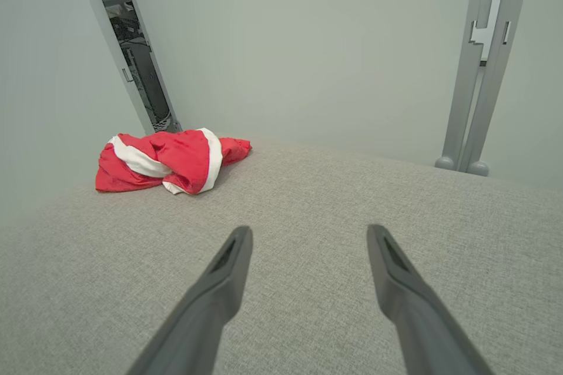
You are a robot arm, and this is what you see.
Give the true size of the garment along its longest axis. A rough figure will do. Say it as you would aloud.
Twenty-one centimetres.
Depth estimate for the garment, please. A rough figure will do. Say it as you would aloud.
Thirty-six centimetres.
